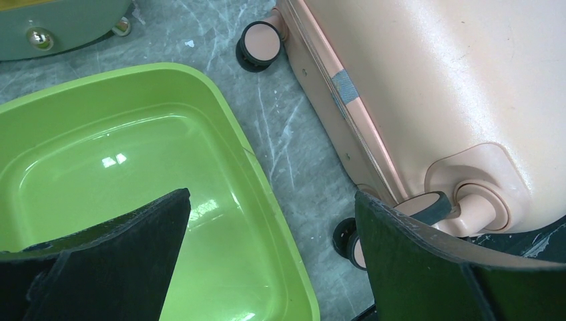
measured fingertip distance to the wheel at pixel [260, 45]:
27.7 centimetres
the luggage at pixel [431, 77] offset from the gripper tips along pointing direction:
11.2 centimetres
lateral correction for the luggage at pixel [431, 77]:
Right
